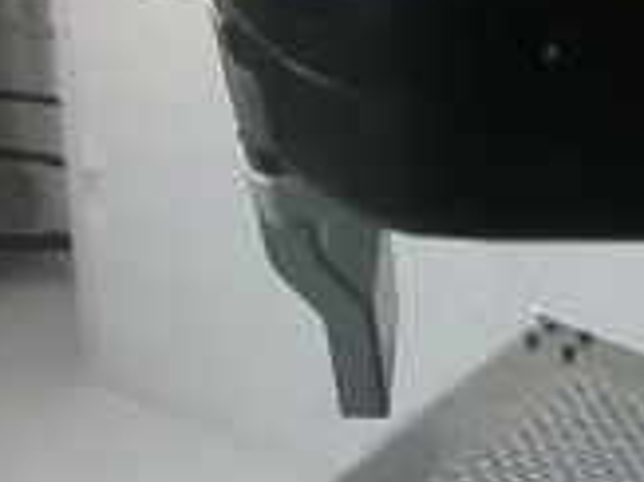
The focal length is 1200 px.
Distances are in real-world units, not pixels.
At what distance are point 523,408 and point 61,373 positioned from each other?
1.442 m

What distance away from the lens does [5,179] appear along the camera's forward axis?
2423 mm

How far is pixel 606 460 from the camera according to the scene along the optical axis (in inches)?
29.14

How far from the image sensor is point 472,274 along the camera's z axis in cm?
152.4

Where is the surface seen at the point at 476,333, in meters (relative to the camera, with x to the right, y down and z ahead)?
(0.198, 0.120, 1.550)

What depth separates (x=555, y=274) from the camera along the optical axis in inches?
56.94

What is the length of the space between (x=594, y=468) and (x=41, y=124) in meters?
1.745

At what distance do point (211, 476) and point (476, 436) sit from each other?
115.3 centimetres

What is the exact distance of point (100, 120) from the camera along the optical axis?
184.8cm

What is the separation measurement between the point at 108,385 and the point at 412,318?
0.675 meters

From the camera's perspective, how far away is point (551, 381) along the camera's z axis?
2.706 ft

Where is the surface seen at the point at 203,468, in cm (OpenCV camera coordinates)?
(-18.1, 35.0, 187.9)

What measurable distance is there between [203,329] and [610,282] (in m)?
0.698

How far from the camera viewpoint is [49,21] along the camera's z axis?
7.245 feet

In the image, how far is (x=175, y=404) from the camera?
6.436 ft

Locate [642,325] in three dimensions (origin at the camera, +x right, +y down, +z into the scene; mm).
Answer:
(379, 100, 1393)

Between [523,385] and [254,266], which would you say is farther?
[254,266]

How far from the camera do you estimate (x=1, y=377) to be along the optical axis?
6.885 feet

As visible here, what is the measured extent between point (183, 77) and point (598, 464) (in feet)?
3.596
